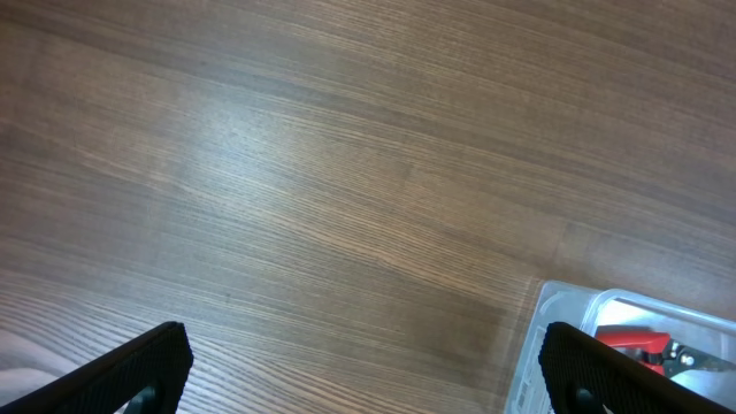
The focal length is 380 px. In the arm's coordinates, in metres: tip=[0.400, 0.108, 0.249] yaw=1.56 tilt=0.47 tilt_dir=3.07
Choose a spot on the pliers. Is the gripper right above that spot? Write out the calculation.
Pliers: pixel (668, 357)
Where the gripper would land: (360, 247)
Error right in the image ≈ 0.298 m
Error up in the image ≈ -0.105 m
Image right, in the arm's axes = (cos(yaw), sin(yaw)) = (cos(1.56), sin(1.56)) = (0.011, 1.000)
Image up, in the arm's axes = (-sin(yaw), cos(yaw)) = (-1.000, 0.011)
Move = error right × image right + error up × image up = 0.298 × (0.011, 1.000) + (-0.105) × (-1.000, 0.011) = (0.108, 0.297) m
Goal = tip + move = (0.400, 0.108) + (0.108, 0.297) = (0.508, 0.405) m
Length of the move = √(0.108² + 0.297²) = 0.316 m
Lined up (within 0.02 m)? 0.316 ≥ 0.02, so no
